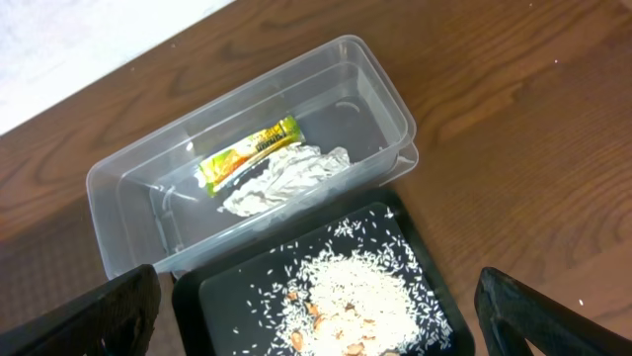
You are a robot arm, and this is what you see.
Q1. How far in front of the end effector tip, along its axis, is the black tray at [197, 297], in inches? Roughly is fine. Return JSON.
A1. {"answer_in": 8}

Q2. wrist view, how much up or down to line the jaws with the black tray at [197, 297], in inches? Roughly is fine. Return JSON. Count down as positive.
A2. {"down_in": 8}

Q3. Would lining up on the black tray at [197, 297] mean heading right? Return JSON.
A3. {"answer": false}

